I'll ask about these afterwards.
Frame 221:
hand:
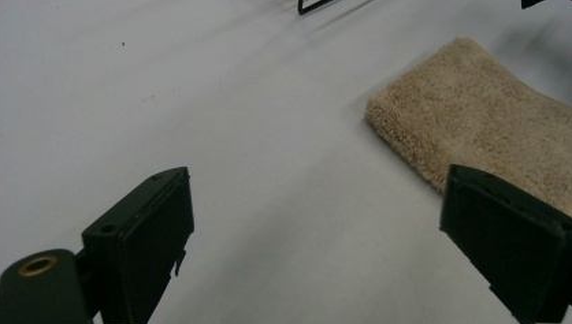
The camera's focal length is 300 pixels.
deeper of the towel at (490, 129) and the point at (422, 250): towel at (490, 129)
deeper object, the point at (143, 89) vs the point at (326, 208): point at (143, 89)
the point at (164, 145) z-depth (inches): 7.2
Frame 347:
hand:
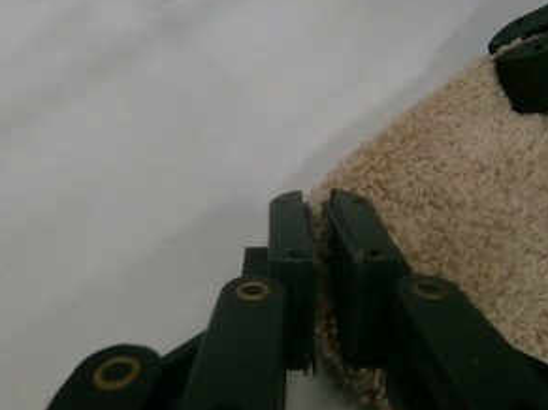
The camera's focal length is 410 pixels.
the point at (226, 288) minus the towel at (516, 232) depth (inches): -1.3
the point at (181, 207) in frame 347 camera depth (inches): 4.6
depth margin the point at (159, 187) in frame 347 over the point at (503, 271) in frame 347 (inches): 0.8
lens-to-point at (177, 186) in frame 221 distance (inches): 3.3
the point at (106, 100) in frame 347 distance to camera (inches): 5.0
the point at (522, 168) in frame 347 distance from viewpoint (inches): 4.3
